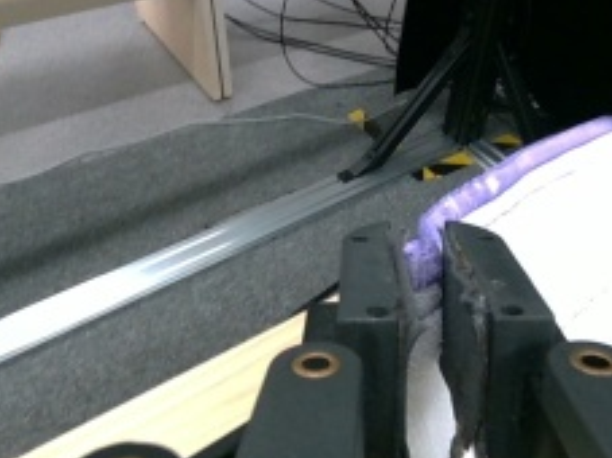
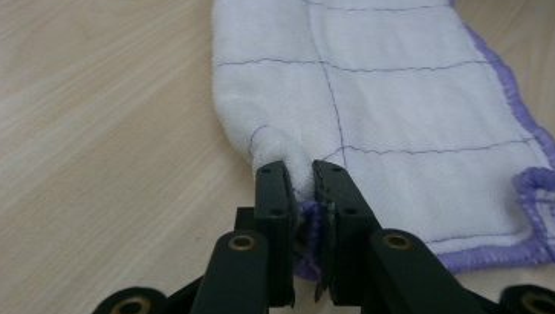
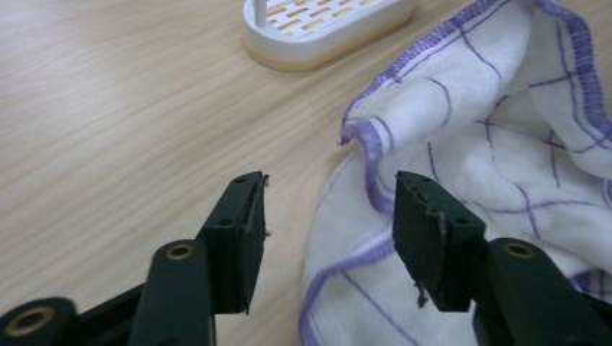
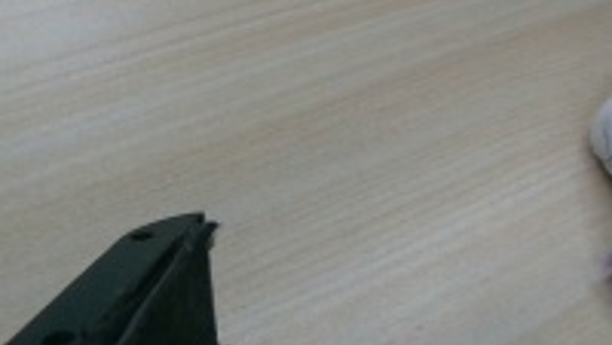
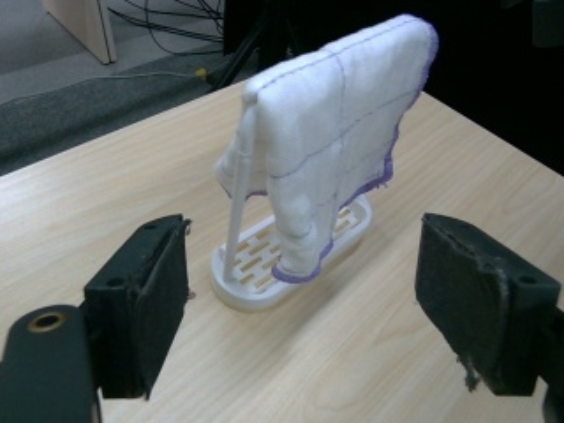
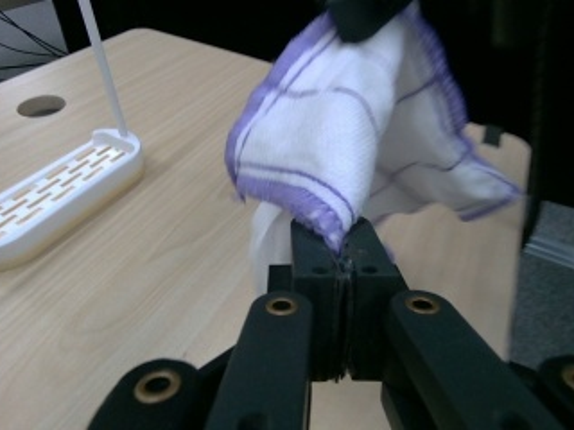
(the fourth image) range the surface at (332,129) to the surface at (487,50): 6 centimeters
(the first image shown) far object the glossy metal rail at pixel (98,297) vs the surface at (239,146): the surface at (239,146)
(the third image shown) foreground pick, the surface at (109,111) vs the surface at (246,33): the surface at (109,111)
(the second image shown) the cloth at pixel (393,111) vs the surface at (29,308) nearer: the surface at (29,308)
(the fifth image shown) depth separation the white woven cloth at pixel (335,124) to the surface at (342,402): 8 centimeters
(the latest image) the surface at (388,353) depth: 8 centimeters
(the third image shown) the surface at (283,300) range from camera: 15 centimeters
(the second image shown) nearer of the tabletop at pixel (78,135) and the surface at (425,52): the tabletop at pixel (78,135)
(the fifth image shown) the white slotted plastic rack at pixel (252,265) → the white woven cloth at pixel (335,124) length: 16 centimeters
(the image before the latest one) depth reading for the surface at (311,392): 28 centimeters
